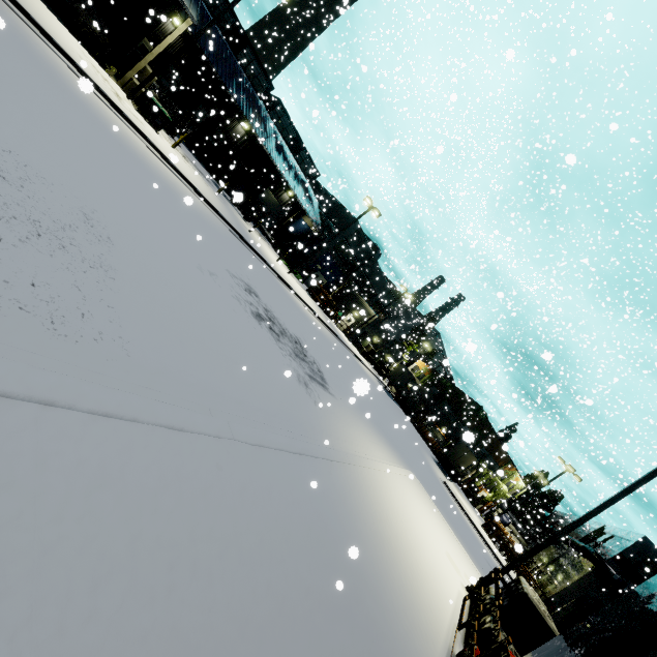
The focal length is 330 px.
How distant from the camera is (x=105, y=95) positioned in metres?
13.2

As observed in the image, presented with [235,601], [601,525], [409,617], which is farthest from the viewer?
[601,525]

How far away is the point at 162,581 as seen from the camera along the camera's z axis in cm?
261

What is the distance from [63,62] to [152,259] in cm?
1072

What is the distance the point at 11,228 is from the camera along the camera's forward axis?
13.6 feet

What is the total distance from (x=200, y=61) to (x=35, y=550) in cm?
3804

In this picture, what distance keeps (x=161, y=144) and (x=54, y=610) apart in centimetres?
1985

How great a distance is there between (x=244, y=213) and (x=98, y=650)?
30.7 metres

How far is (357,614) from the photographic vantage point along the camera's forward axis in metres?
4.61

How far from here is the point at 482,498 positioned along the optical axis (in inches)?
1901

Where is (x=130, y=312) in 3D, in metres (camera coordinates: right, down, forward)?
(-3.09, -0.24, 5.17)

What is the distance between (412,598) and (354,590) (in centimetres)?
259

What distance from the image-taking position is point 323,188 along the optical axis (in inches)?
1797

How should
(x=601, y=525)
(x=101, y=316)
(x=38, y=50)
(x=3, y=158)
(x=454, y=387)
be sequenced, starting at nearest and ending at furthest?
(x=101, y=316), (x=3, y=158), (x=38, y=50), (x=601, y=525), (x=454, y=387)

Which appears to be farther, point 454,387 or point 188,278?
point 454,387

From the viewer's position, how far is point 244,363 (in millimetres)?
7868

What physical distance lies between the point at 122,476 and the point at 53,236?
3.85m

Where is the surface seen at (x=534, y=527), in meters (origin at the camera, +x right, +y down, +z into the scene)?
(39.92, 38.54, 64.40)

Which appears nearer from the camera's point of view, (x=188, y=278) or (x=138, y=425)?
(x=138, y=425)

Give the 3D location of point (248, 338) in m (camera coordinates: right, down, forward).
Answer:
(-2.26, 0.29, 9.36)

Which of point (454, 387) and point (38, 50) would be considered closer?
point (38, 50)

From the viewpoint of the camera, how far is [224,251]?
46.5 ft

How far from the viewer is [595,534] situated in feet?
122
